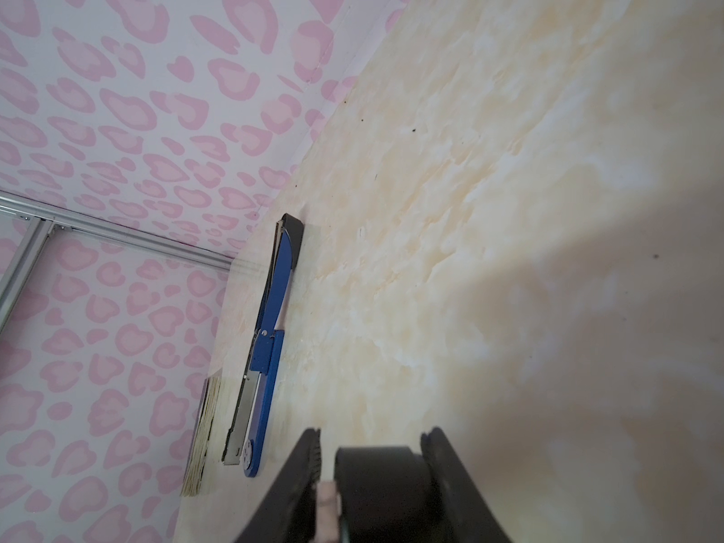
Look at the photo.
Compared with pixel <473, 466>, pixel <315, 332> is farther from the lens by 17 cm.
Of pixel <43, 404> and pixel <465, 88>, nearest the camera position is pixel <465, 88>.
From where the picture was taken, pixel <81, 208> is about 71 cm away.
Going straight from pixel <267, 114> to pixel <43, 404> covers 71 cm.
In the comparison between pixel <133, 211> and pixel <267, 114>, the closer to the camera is pixel <267, 114>.
